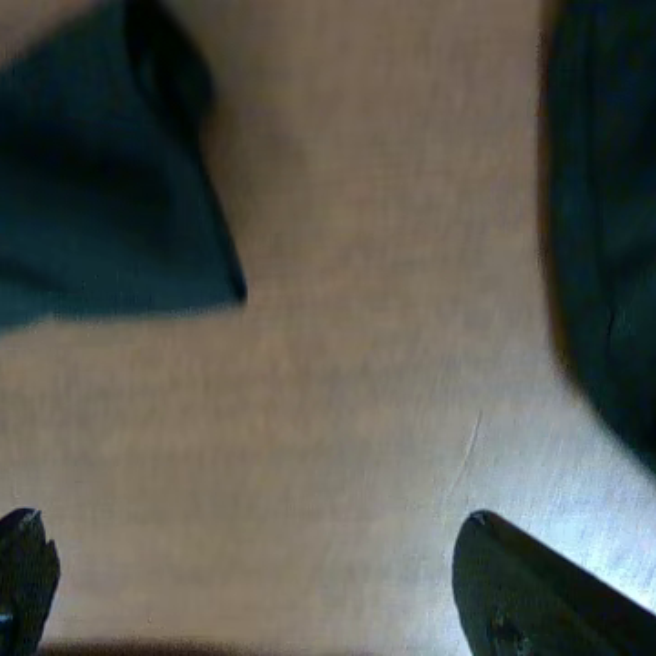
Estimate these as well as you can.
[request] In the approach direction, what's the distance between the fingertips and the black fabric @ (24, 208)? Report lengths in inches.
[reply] 3.9 inches more.
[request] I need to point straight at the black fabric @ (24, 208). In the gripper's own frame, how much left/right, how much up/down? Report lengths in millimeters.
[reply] Go 67 millimeters left and 31 millimeters up.
